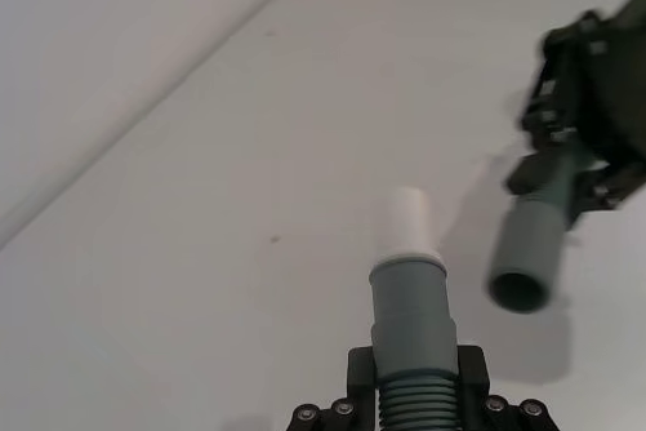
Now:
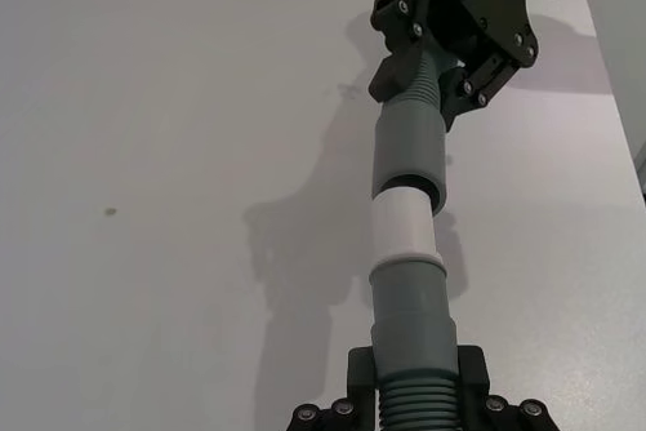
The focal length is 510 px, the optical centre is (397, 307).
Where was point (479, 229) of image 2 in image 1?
[593, 316]
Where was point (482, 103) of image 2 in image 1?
[610, 206]
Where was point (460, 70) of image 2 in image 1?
[595, 173]
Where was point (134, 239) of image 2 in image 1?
[283, 269]
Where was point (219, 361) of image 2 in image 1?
[327, 392]
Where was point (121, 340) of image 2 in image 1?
[254, 354]
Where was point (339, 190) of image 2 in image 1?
[466, 255]
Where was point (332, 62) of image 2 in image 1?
[485, 132]
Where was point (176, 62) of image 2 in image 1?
[350, 118]
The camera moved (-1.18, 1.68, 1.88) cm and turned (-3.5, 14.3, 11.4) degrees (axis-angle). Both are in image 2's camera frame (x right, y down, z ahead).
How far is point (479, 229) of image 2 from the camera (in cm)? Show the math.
Match in image 1: (593, 316)
Lens distortion: small
With the camera's turn undone = (593, 316) rotated by (3.5, -14.3, -11.4) degrees = (453, 261)
Disparity in y = 261 - 229 = 32 px
Pixels from centre = 261 - 307 = -46 px
Depth = (focal length * move down - pixels from centre * move ahead) / disparity = (510 * 1.68 - (-46) * 1.88) / 32 = (856.8 - (-86.48)) / 32 = 943.28 / 32 = 29.5 cm
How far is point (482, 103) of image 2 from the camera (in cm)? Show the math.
Match in image 1: (610, 206)
Lens distortion: small
With the camera's turn undone = (610, 206) rotated by (3.5, -14.3, -11.4) degrees = (449, 155)
Disparity in y = 155 - 103 = 52 px
Pixels from centre = 155 - 307 = -152 px
Depth = (focal length * move down - pixels from centre * move ahead) / disparity = (510 * 1.68 - (-152) * 1.88) / 52 = (856.8 - (-285.76)) / 52 = 1142.56 / 52 = 22.0 cm
